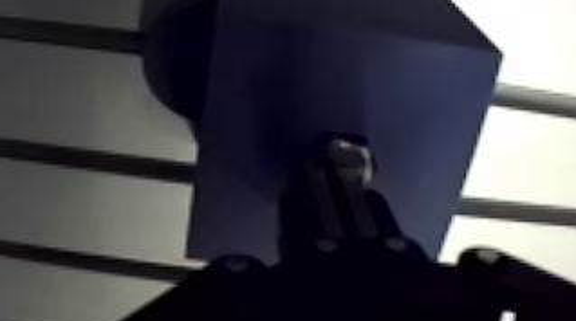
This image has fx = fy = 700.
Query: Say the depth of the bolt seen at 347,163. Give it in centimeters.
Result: 17.7cm.
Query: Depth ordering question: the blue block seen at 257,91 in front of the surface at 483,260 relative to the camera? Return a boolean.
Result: False
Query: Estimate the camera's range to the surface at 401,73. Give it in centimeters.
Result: 17.2cm.
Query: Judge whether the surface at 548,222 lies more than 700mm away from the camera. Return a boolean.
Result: False
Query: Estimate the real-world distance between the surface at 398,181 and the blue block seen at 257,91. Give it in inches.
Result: 1.8in.
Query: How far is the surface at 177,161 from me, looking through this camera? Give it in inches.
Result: 10.5in.
